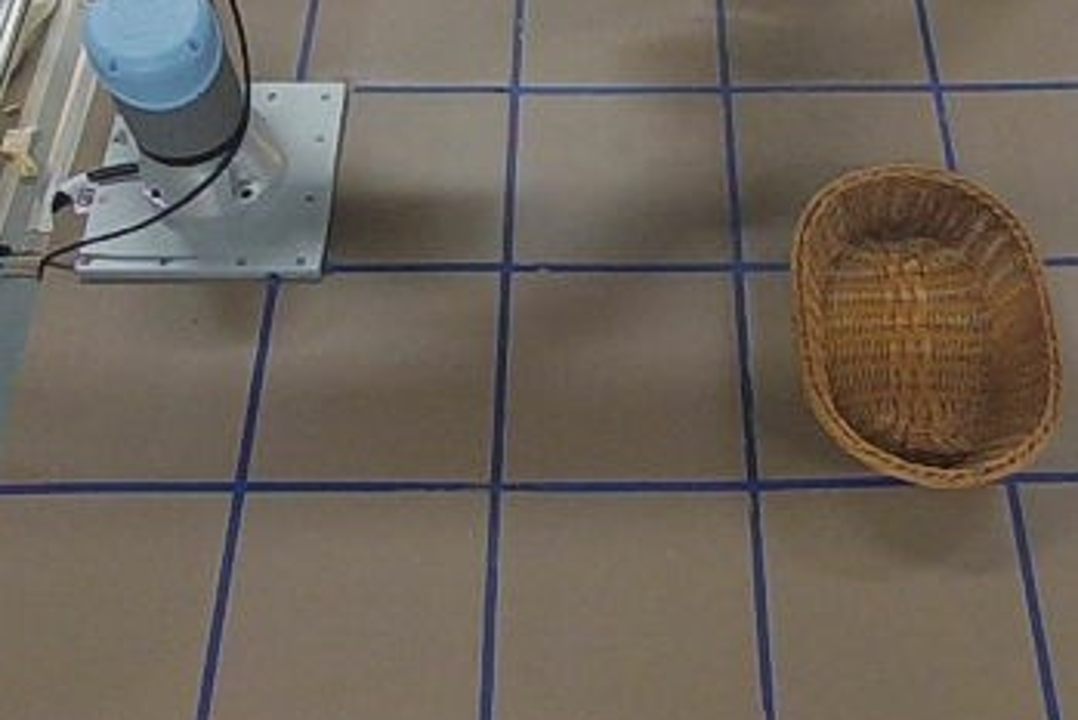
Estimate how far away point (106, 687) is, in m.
0.977
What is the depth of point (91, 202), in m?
1.214
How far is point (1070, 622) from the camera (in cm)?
99.7
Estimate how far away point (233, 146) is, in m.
1.133
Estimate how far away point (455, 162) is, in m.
1.254
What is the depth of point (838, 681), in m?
0.974
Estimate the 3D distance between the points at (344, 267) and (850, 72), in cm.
61.1
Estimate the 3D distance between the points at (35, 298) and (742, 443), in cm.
73.6
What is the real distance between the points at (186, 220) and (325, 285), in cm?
16.0
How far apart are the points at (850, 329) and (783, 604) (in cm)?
28.2
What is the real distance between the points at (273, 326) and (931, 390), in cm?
65.2
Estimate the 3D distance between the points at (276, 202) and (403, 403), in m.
0.273
